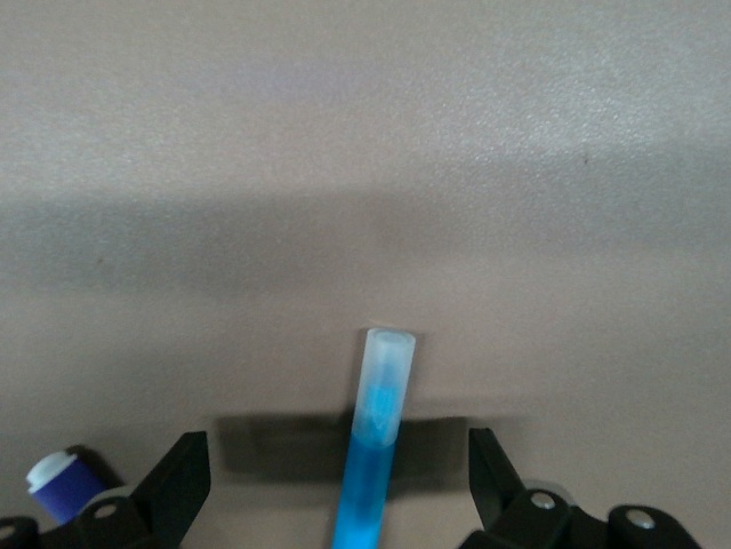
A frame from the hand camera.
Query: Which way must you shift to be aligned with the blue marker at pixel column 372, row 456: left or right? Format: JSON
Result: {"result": "right"}
